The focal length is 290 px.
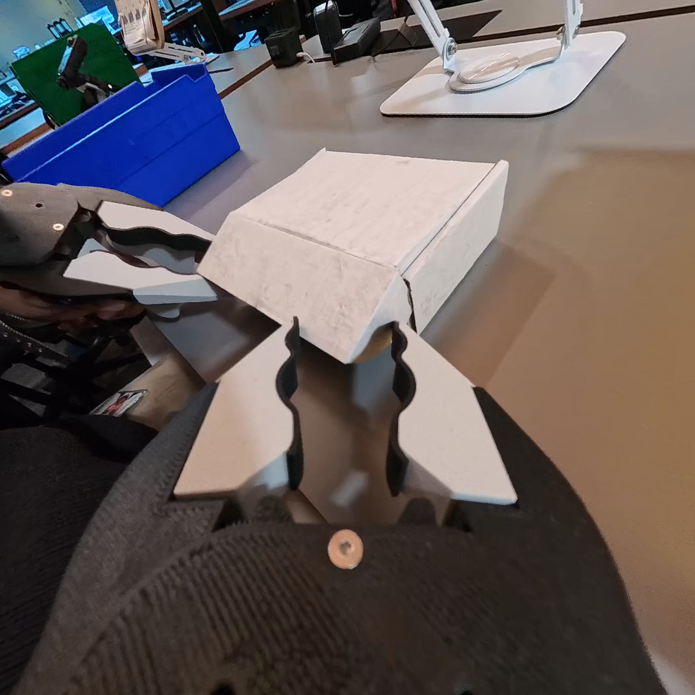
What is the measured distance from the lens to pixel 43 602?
150 millimetres

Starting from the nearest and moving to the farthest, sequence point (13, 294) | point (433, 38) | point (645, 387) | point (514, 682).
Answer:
point (514, 682)
point (645, 387)
point (13, 294)
point (433, 38)

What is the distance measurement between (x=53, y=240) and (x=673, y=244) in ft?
1.25

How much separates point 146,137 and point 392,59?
40.7cm

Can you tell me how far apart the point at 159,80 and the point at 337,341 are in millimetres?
643

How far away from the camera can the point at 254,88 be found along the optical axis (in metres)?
0.65

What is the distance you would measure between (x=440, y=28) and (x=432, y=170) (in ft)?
1.09

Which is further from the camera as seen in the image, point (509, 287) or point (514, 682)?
point (509, 287)

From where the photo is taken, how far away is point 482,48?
0.39 m

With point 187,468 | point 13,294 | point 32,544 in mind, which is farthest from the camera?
point 13,294

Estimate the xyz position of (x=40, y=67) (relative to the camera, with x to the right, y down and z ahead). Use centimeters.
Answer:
(-81.1, -73.9, 77.0)

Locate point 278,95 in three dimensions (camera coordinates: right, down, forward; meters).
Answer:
(-0.133, -0.487, 0.563)

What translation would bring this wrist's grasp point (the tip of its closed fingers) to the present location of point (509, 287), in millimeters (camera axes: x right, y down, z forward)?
(104, -24, 35)

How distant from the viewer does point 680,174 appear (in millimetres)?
195

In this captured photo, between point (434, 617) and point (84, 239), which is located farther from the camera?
point (84, 239)

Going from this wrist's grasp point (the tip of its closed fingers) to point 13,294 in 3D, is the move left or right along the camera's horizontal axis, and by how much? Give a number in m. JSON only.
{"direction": "left", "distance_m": 0.239}

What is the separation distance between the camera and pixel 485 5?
1.621 feet

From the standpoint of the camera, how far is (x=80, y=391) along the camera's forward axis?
4.069 feet

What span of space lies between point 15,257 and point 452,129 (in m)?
0.39

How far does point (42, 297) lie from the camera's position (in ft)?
0.61

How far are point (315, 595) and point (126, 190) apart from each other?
0.52 metres

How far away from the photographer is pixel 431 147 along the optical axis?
0.31 m

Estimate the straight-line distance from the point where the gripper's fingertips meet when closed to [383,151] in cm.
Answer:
27.6

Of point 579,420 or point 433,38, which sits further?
point 433,38

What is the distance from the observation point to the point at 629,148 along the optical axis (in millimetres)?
221

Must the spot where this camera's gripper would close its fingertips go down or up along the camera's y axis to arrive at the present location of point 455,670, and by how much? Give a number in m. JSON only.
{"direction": "down", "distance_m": 0.057}

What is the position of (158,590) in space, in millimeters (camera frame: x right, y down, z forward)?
(-29, 37, 45)
